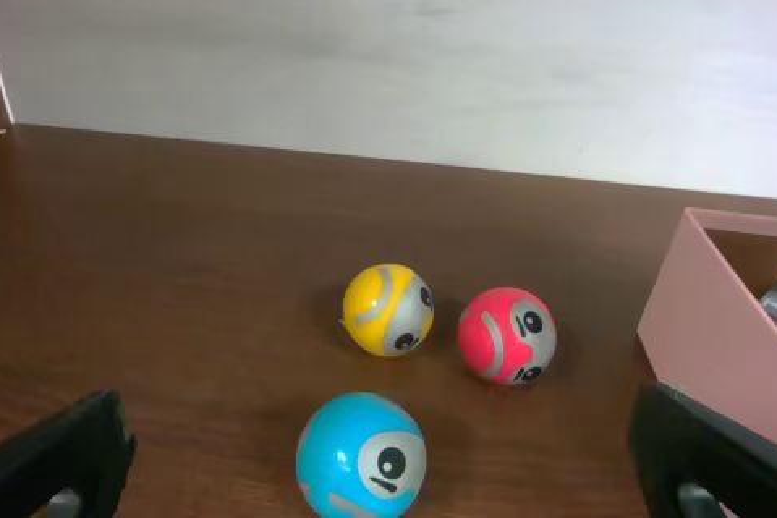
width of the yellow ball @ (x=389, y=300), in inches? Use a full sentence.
Width-wise, the yellow ball @ (x=389, y=300) comes in at 2.2in.
